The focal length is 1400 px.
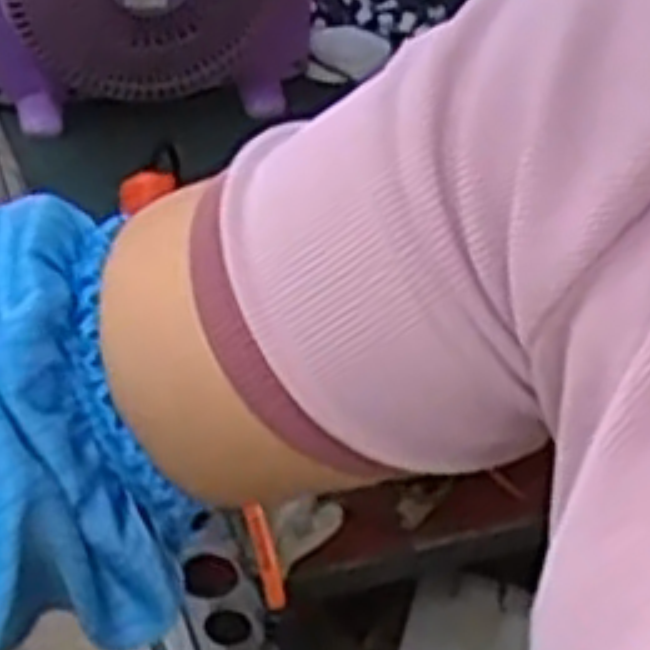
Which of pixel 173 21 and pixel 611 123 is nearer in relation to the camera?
pixel 611 123

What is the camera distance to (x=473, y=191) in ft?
0.891

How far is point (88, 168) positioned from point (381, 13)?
0.370 metres

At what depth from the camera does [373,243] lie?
0.296 m

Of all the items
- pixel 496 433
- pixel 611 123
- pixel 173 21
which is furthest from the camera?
pixel 173 21

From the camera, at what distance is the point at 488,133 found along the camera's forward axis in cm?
26.9

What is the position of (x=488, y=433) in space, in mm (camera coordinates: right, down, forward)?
(36, 24, 319)

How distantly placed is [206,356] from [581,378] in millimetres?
91

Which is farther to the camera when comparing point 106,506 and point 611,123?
point 106,506

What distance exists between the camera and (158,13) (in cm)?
118.1

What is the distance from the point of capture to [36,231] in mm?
352

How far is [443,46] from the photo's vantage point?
11.34 inches

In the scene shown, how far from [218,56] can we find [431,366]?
38.41 inches

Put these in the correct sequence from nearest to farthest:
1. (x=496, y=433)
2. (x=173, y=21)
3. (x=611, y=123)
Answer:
(x=611, y=123) → (x=496, y=433) → (x=173, y=21)

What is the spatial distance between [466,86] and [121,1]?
0.936 metres

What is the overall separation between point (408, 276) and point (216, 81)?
99.6 centimetres

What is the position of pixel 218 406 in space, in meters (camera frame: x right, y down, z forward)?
(-0.025, 0.019, 0.326)

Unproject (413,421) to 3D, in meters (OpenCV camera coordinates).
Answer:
(0.019, 0.021, 0.312)

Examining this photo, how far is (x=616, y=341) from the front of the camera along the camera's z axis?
0.261m

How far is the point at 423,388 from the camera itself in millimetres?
305

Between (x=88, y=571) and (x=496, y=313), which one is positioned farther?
(x=88, y=571)

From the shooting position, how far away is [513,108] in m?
0.267
